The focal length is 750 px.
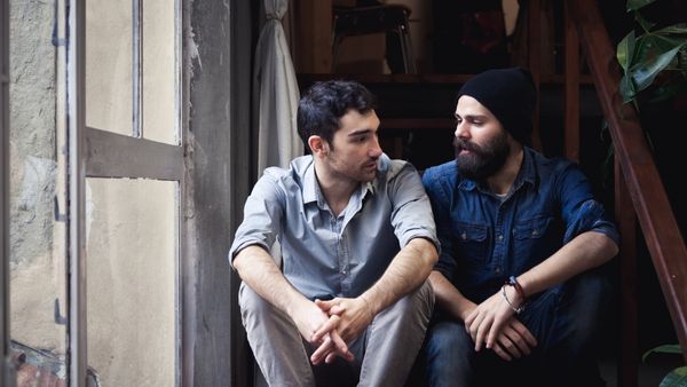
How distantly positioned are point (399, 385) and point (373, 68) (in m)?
3.79

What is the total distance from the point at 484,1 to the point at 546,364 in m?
3.69

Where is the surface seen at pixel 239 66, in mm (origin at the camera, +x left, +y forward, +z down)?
(355, 2562, -433)

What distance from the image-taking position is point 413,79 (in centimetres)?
351

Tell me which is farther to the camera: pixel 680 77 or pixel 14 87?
pixel 680 77

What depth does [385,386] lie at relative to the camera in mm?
1983

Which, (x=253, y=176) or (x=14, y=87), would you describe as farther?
(x=253, y=176)

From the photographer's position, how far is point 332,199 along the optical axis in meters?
2.30

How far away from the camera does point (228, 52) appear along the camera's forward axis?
95.3 inches

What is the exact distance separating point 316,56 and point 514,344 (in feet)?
9.08

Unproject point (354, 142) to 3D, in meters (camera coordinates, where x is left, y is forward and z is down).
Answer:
(-0.03, 2.28, -0.16)

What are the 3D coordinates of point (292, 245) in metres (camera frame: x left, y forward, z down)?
(0.16, 2.30, 0.16)

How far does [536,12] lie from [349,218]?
4.15ft

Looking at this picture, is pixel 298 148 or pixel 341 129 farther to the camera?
pixel 298 148

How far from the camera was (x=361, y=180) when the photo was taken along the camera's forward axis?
2.28 meters

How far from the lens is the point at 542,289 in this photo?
2037 mm

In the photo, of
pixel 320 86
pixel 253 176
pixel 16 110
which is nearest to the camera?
pixel 16 110

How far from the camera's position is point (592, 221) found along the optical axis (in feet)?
6.88

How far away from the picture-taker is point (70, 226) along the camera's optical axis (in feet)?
4.79

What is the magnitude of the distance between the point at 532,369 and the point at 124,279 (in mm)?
1124

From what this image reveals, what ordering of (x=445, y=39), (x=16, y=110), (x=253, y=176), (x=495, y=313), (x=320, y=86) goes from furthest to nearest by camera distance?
(x=445, y=39)
(x=253, y=176)
(x=320, y=86)
(x=495, y=313)
(x=16, y=110)

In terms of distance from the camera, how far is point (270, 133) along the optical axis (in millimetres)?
2752

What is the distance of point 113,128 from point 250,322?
0.62 metres
